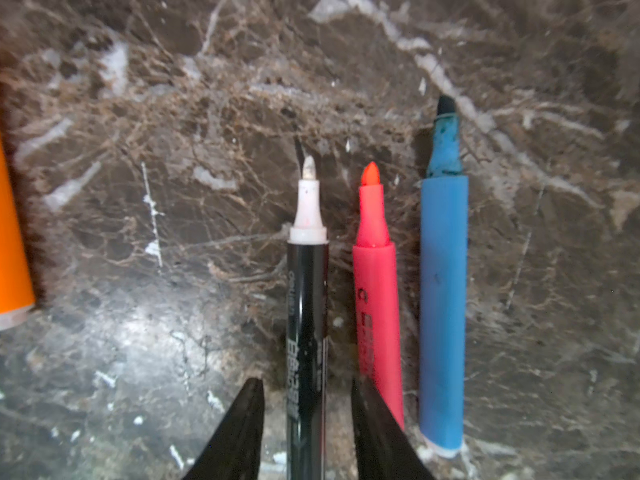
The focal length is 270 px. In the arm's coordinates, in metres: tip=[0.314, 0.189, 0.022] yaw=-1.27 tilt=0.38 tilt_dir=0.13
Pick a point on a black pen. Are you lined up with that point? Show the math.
Black pen: at (307, 333)
Going straight down, the gripper lands at: (308, 392)
Error right in the image ~ -0.001 m
Error up in the image ~ 0.023 m
Image right, in the arm's axes = (cos(yaw), sin(yaw)) = (cos(-1.27), sin(-1.27)) = (0.296, -0.955)
Image up, in the arm's axes = (-sin(yaw), cos(yaw)) = (0.955, 0.296)
Move = error right * image right + error up * image up = -0.001 * (0.296, -0.955) + 0.023 * (0.955, 0.296) = (0.022, 0.008) m
Goal = tip + move = (0.314, 0.189) + (0.022, 0.008) = (0.336, 0.197) m
Length of the move = sqrt(0.022**2 + 0.008**2) = 0.023 m
Lined up (within 0.02 m)? 0.023 >= 0.02, so no
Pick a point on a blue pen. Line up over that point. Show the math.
Blue pen: at (443, 311)
Going straight down, the gripper lands at: (308, 392)
Error right in the image ~ 0.047 m
Error up in the image ~ 0.027 m
Image right, in the arm's axes = (cos(yaw), sin(yaw)) = (cos(-1.27), sin(-1.27)) = (0.296, -0.955)
Image up, in the arm's axes = (-sin(yaw), cos(yaw)) = (0.955, 0.296)
Move = error right * image right + error up * image up = 0.047 * (0.296, -0.955) + 0.027 * (0.955, 0.296) = (0.040, -0.037) m
Goal = tip + move = (0.314, 0.189) + (0.040, -0.037) = (0.354, 0.152) m
Length of the move = sqrt(0.040**2 + (-0.037)**2) = 0.054 m
Already lined up (within 0.02 m)? 0.054 >= 0.02, so no
